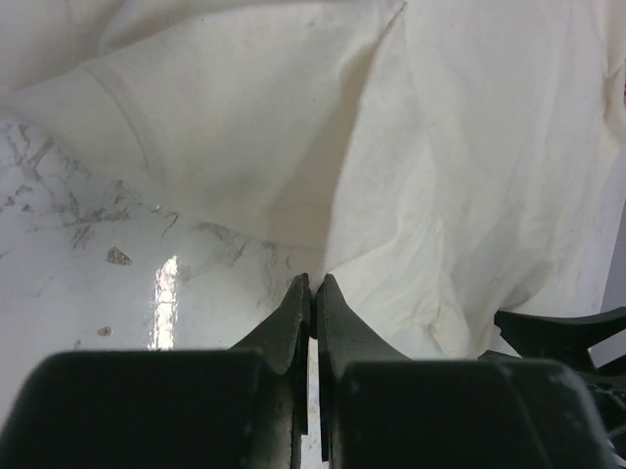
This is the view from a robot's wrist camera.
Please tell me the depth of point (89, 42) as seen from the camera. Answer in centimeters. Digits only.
14.5
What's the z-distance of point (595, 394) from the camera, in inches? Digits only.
10.5
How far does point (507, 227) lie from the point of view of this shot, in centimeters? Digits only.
37.9
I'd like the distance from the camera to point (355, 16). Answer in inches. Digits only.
7.6
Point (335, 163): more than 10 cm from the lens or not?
Yes.
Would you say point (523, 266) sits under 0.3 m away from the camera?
No.
